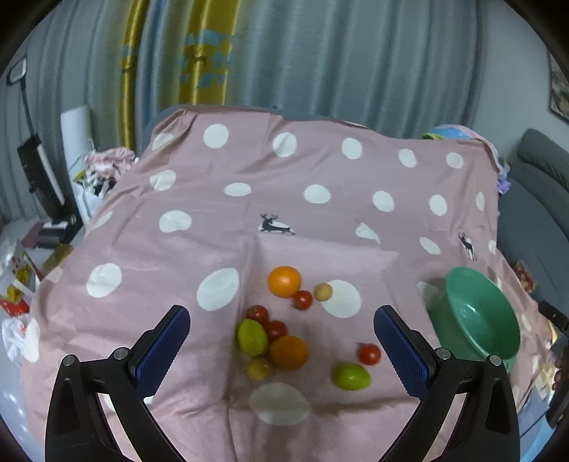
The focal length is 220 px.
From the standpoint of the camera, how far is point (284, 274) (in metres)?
0.297

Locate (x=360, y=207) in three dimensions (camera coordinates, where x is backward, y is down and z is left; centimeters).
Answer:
(-54.7, -9.2, -20.5)

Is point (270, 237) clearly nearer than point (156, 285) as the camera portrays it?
No

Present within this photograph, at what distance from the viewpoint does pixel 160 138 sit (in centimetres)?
48.0

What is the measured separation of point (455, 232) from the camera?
523 millimetres

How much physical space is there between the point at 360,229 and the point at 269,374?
35.4 centimetres

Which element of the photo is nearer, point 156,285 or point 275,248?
point 156,285

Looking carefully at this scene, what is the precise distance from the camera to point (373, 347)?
23.7 centimetres

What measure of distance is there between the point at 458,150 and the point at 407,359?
2.713 feet

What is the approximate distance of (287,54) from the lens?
69.3 centimetres

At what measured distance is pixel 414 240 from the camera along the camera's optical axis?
47.9 cm

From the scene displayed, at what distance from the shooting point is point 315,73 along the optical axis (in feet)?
2.466

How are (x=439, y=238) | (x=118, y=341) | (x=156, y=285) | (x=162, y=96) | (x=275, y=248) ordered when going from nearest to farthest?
(x=118, y=341), (x=156, y=285), (x=275, y=248), (x=439, y=238), (x=162, y=96)

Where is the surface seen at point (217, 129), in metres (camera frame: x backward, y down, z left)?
(-0.524, -0.311, 0.179)

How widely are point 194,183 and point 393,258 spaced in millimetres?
492

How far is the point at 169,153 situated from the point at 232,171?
186 millimetres

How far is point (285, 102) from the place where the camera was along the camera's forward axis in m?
0.847

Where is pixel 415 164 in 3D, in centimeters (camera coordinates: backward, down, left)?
(-58.4, -25.4, -43.0)

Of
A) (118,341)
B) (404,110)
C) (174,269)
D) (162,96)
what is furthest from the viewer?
(404,110)

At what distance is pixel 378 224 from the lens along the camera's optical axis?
504 millimetres

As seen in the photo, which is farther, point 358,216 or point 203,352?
point 358,216

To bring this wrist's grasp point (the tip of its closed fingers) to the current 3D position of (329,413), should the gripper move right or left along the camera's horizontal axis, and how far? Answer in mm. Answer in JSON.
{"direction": "right", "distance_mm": 46}

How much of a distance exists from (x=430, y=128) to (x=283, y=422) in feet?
4.800

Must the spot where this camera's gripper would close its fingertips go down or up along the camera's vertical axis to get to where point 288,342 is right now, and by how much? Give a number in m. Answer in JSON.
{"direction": "down", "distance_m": 0.073}

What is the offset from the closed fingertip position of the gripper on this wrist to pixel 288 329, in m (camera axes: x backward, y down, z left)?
(-0.142, 0.079, -0.008)

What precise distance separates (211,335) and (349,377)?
16.3cm

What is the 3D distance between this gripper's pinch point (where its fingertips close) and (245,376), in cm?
14.4
